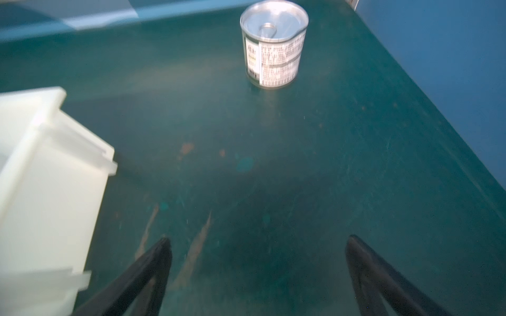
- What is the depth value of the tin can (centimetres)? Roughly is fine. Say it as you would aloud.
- Nineteen centimetres
